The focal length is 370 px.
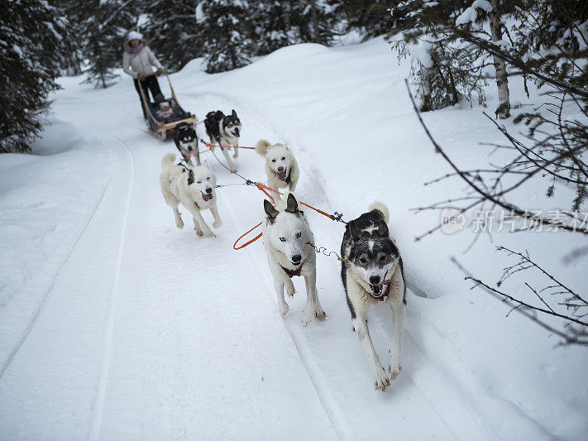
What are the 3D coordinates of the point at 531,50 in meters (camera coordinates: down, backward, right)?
(-2.43, -5.31, 3.40)

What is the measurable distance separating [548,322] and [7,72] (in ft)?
38.7

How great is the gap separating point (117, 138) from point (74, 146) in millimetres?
1468

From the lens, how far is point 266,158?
539 centimetres

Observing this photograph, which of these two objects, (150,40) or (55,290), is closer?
(55,290)

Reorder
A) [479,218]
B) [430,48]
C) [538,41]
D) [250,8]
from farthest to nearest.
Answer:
1. [250,8]
2. [430,48]
3. [538,41]
4. [479,218]

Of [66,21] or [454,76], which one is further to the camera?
[66,21]

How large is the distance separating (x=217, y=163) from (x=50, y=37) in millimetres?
6412

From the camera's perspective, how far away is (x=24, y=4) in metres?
9.28

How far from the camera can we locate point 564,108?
191 inches

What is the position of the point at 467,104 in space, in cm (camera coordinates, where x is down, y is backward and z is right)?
(-196, -628, 295)

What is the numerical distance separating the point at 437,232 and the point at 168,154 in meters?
4.35

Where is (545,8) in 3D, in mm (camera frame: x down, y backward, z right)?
(-2441, -4269, 2900)

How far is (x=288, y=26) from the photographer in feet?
60.1

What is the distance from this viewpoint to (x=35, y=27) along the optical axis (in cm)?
981

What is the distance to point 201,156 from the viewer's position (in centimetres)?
927

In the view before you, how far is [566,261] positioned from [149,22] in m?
22.1

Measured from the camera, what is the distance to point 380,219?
322cm

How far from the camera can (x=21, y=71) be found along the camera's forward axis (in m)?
9.38

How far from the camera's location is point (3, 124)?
1037 centimetres

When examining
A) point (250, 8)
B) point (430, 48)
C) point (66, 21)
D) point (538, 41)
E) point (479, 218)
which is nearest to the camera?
point (479, 218)

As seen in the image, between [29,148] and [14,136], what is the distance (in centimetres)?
78

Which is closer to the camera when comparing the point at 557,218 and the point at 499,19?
the point at 557,218
